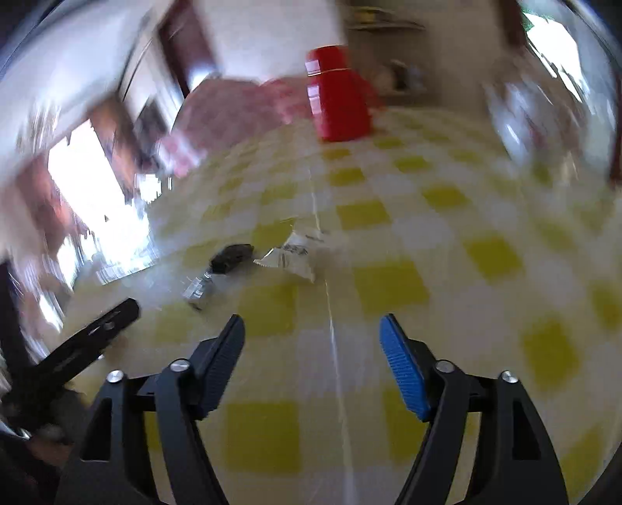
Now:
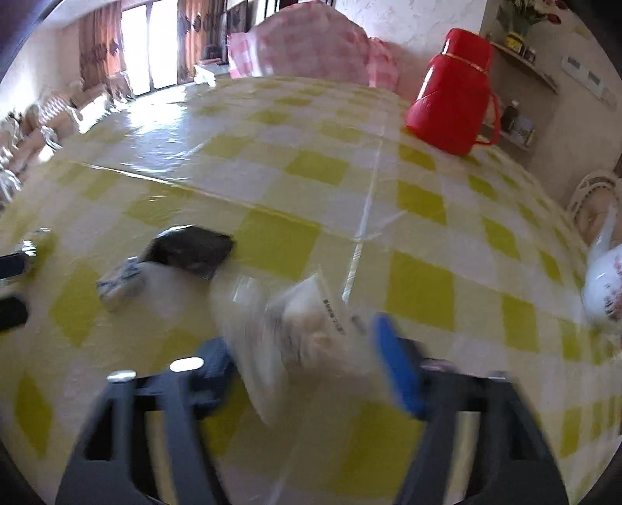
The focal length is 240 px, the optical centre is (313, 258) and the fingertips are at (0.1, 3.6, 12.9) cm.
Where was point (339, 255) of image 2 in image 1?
[309, 222]
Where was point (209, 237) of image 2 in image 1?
[240, 246]
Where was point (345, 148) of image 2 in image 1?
[289, 175]
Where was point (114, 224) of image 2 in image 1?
[175, 277]
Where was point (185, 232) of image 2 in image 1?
[225, 249]
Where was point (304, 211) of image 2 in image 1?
[282, 216]
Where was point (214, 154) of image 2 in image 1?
[215, 219]
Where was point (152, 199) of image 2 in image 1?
[193, 255]
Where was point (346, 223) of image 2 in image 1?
[306, 211]
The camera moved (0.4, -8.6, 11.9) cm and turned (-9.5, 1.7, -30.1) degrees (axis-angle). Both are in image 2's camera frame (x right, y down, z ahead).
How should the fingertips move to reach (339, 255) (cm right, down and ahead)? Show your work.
In image 1: (309, 222)
Lens distortion: small
Without the rotation = (309, 222) rotated by (9.5, -1.7, 30.1) degrees = (332, 183)
Disparity in y = 183 - 255 = -72 px
Pixels from centre = 183 - 258 = -75 px
Depth = (focal length * move down - pixels from centre * move ahead) / disparity = (240 * (-8.6) - (-75) * 11.9) / (-72) = (-2064 - (-892.5)) / (-72) = -1171.5 / (-72) = 16.3 cm
Right of the camera = (x - centre x) * depth / focal length = (339 - 313) * 16.3 / 240 = 1.8 cm
Down from the camera = (y - centre y) * depth / focal length = (255 - 258) * 16.3 / 240 = -0.2 cm
Offset = (right, down, depth) - fingertips = (1.8, -0.2, 16.3) - (0.1, 3.6, 12.9) = (1.7, -3.8, 3.4) cm
Between the fingers? no
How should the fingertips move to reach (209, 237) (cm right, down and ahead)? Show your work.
In image 1: (240, 246)
Lens distortion: small
Without the rotation = (240, 246) rotated by (9.5, -1.7, 30.1) degrees = (257, 168)
Disparity in y = 168 - 237 = -69 px
Pixels from centre = 168 - 258 = -90 px
Depth = (focal length * move down - pixels from centre * move ahead) / disparity = (240 * (-8.6) - (-90) * 11.9) / (-69) = (-2064 - (-1071)) / (-69) = -993 / (-69) = 14.4 cm
Right of the camera ~ -6.7 cm
Down from the camera ~ -1.3 cm
Offset = (right, down, depth) - fingertips = (-6.7, -1.3, 14.4) - (0.1, 3.6, 12.9) = (-6.8, -4.9, 1.5) cm
Between the fingers? no
